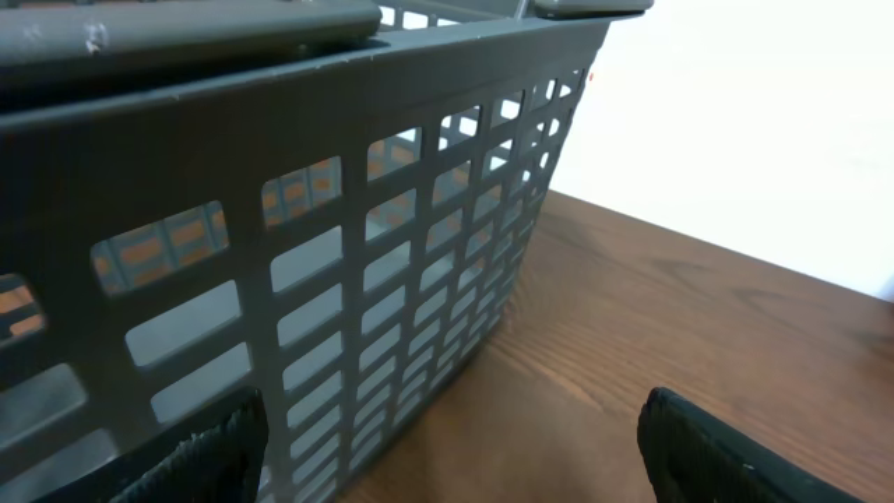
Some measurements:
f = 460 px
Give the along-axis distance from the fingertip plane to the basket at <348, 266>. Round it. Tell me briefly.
Roughly 0.06 m.
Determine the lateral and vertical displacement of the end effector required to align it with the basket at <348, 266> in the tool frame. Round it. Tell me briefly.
The offset is 0.03 m left and 0.00 m up.
